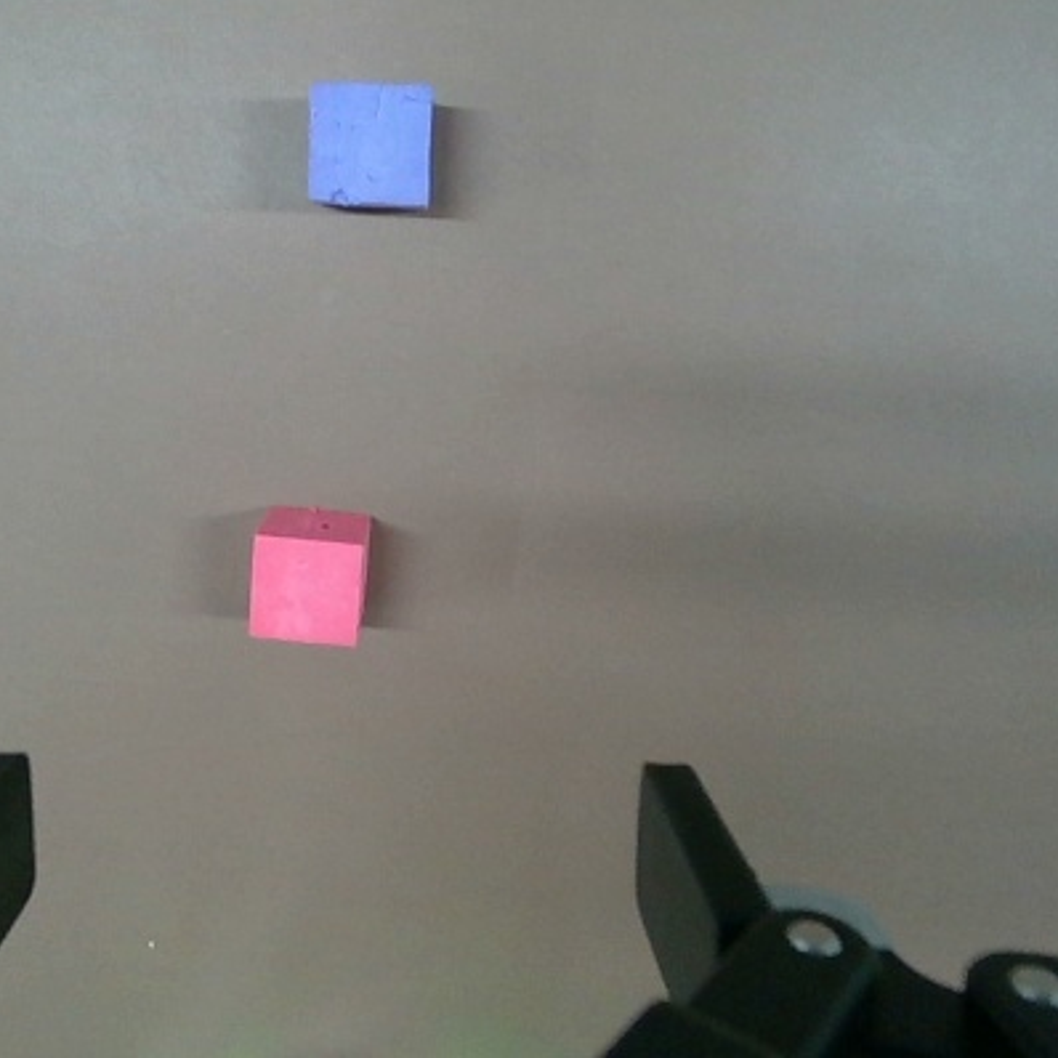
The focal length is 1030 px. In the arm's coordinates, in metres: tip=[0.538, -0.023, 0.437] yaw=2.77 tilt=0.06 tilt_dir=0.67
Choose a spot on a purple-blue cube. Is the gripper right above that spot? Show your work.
Purple-blue cube: pixel (373, 128)
Spot straight below the gripper: (407, 432)
Offset right in the image ≈ -0.011 m
Offset up in the image ≈ 0.163 m
Image right, in the arm's axes = (cos(yaw), sin(yaw)) = (cos(2.77), sin(2.77)) = (-0.932, 0.363)
Image up, in the arm's axes = (-sin(yaw), cos(yaw)) = (-0.363, -0.932)
Move = offset right · image right + offset up · image up = -0.011 · (-0.932, 0.363) + 0.163 · (-0.363, -0.932) = (-0.049, -0.156) m
Target = tip + move = (0.538, -0.023) + (-0.049, -0.156) = (0.489, -0.179) m
Length of the move = √((-0.049)² + (-0.156)²) = 0.164 m
Lined up (within 0.02 m)? 0.164 ≥ 0.02, so no
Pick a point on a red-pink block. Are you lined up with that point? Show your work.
Red-pink block: pixel (307, 551)
Spot straight below the gripper: (407, 432)
Offset right in the image ≈ -0.053 m
Offset up in the image ≈ -0.056 m
Image right, in the arm's axes = (cos(yaw), sin(yaw)) = (cos(2.77), sin(2.77)) = (-0.932, 0.363)
Image up, in the arm's axes = (-sin(yaw), cos(yaw)) = (-0.363, -0.932)
Move = offset right · image right + offset up · image up = -0.053 · (-0.932, 0.363) + (-0.056) · (-0.363, -0.932) = (0.070, 0.033) m
Target = tip + move = (0.538, -0.023) + (0.070, 0.033) = (0.608, 0.010) m
Length of the move = √(0.070² + 0.033²) = 0.077 m
Lined up (within 0.02 m)? 0.077 ≥ 0.02, so no
